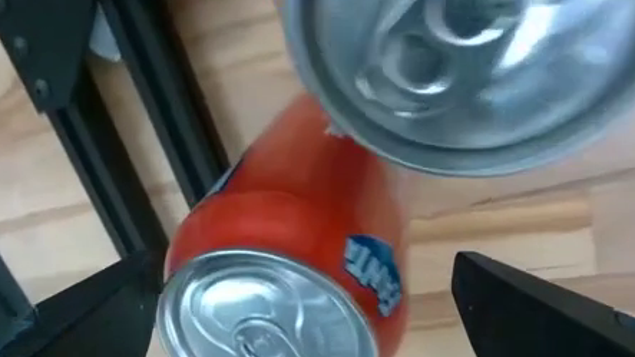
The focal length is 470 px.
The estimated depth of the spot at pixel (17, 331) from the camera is 6.2 cm.
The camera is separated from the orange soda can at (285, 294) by 10.0 cm.
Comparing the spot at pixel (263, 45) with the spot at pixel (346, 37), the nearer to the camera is the spot at pixel (346, 37).
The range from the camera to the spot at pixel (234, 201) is 10.7 cm.
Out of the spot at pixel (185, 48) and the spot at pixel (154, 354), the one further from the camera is the spot at pixel (154, 354).
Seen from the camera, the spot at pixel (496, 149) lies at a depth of 8.2 cm.
